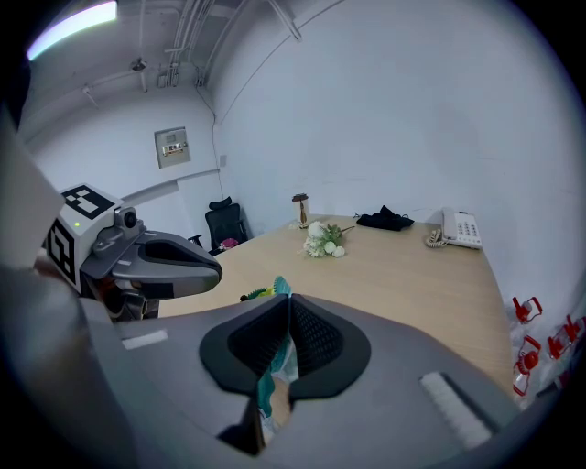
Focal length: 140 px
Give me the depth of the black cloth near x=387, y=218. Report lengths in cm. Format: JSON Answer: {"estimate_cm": 57.1}
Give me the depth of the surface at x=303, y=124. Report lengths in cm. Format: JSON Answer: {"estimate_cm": 77.8}
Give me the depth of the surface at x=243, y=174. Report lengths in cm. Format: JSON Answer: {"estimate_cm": 160.3}
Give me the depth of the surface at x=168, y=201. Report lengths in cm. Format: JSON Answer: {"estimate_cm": 167.3}
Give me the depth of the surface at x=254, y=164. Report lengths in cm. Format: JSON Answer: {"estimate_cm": 135.4}
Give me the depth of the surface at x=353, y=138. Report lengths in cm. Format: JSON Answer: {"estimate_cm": 60.8}
